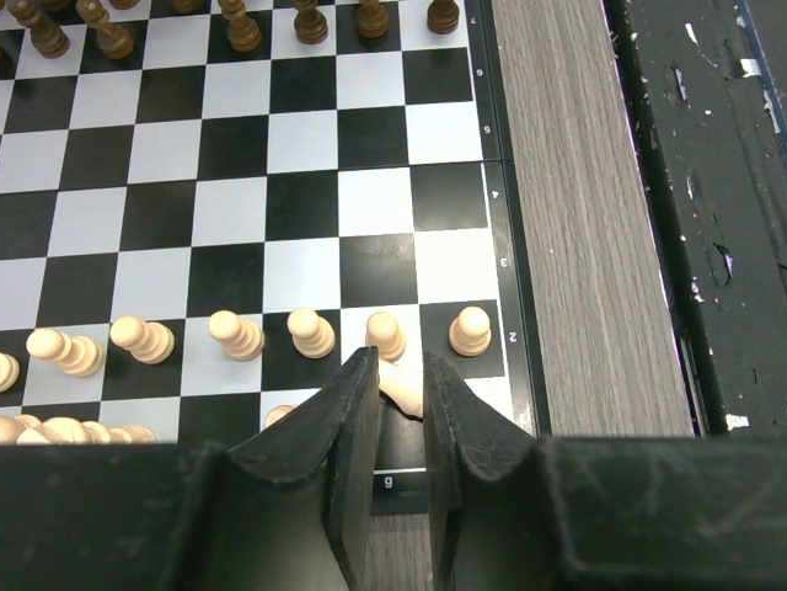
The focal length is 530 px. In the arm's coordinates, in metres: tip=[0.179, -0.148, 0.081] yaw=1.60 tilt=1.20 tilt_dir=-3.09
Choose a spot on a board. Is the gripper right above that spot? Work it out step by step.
Board: at (171, 185)
Spot straight below the gripper: (407, 385)
Offset right in the image ~ -0.105 m
Offset up in the image ~ 0.093 m
Image right, in the arm's axes = (cos(yaw), sin(yaw)) = (cos(1.60), sin(1.60)) = (-0.029, 1.000)
Image up, in the arm's axes = (-sin(yaw), cos(yaw)) = (-1.000, -0.029)
Move = offset right * image right + offset up * image up = -0.105 * (-0.029, 1.000) + 0.093 * (-1.000, -0.029) = (-0.090, -0.108) m
Goal = tip + move = (0.179, -0.148) + (-0.090, -0.108) = (0.089, -0.256) m
Distance to move = sqrt((-0.090)**2 + (-0.108)**2) = 0.141 m
Lined up (within 0.02 m)? 0.141 >= 0.02, so no
